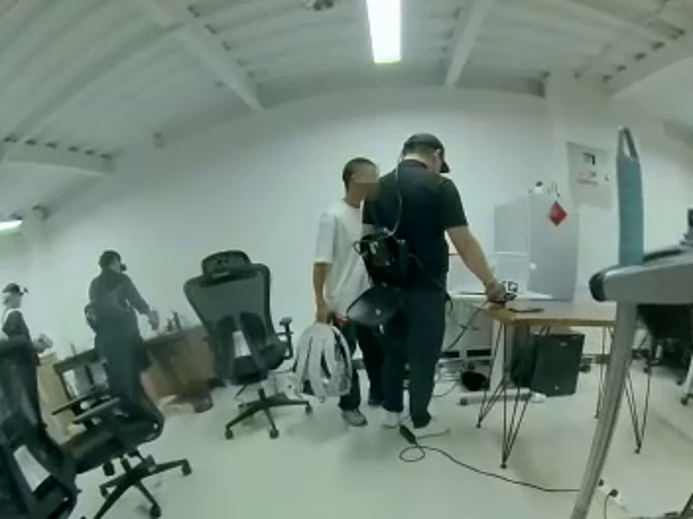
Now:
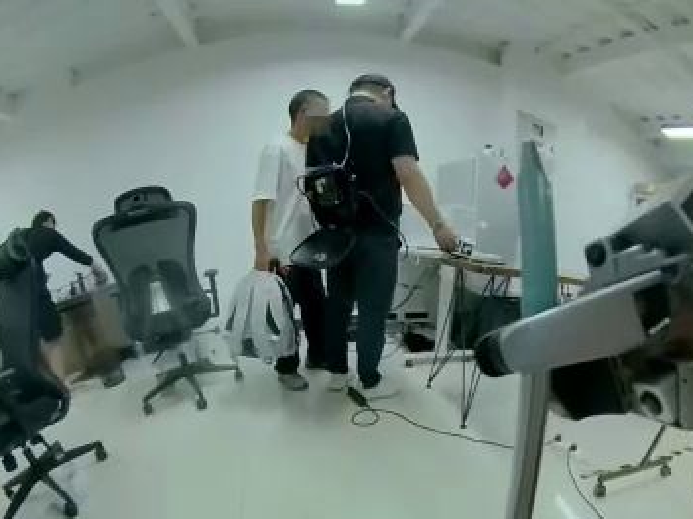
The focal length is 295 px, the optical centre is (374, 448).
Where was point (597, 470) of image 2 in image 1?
[636, 518]
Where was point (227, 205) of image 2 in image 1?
[301, 256]
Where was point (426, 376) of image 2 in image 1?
[476, 415]
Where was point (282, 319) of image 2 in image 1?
[335, 364]
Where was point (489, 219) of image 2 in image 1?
[539, 259]
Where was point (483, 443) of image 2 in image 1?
[520, 484]
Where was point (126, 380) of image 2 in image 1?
[214, 407]
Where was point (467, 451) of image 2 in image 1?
[504, 490]
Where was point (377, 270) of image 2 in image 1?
[425, 323]
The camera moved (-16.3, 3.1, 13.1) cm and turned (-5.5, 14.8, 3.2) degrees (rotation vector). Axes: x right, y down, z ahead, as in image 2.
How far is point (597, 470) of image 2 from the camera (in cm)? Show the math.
Same point in image 1: (636, 518)
Lens distortion: too large to triangulate
Depth by eye ≈ 115.7 cm
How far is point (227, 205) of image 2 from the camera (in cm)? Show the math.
Same point in image 1: (301, 256)
Lens distortion: too large to triangulate
Depth by eye ≈ 180.7 cm
